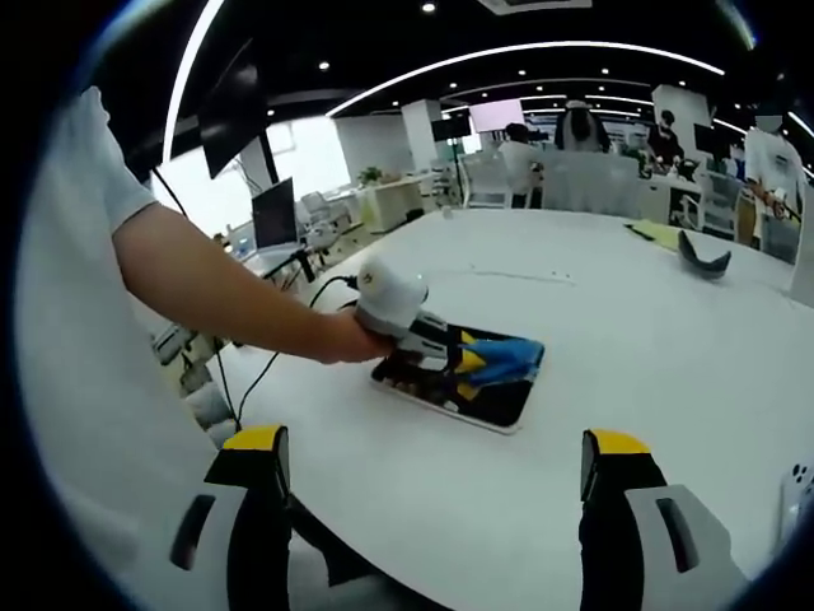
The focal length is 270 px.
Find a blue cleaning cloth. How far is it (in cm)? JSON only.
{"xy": [513, 359], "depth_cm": 33.8}
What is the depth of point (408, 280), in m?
0.276
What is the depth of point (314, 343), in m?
0.273
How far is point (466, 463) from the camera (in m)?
0.254
